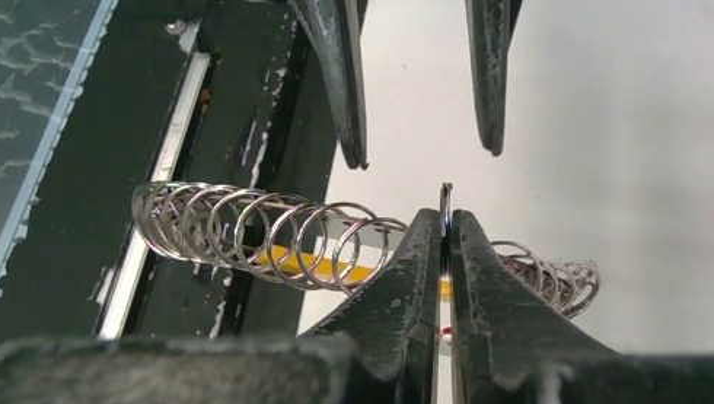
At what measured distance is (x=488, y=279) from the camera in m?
0.10

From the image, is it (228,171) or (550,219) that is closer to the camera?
(550,219)

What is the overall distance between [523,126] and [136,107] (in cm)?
23.2

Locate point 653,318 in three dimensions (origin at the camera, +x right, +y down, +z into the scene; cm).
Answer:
(15.9, 6.3, 32.1)

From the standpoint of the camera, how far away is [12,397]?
0.04 m

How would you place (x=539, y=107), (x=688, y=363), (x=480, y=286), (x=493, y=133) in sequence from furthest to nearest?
(x=539, y=107), (x=493, y=133), (x=480, y=286), (x=688, y=363)

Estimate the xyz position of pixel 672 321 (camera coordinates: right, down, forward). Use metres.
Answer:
(0.169, 0.065, 0.320)

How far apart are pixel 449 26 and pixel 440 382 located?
35.4 centimetres

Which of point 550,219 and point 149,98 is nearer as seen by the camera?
point 550,219

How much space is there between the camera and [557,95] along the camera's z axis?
1.222 ft

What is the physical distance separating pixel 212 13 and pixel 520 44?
0.20 metres

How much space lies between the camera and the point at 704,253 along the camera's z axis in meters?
0.33

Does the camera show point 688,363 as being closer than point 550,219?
Yes

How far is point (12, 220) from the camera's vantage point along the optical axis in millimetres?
374

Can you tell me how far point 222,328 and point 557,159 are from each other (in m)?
0.21

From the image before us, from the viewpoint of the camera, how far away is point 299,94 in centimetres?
39.3

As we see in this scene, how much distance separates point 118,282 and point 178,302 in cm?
3.4

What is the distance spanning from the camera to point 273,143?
1.249ft

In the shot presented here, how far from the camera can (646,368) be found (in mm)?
32

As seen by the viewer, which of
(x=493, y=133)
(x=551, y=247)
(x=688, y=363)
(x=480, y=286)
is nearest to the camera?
(x=688, y=363)

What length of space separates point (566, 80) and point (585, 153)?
2.00 inches

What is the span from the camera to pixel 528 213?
0.35m

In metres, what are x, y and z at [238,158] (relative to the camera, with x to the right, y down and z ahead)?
(-0.067, -0.026, 0.377)
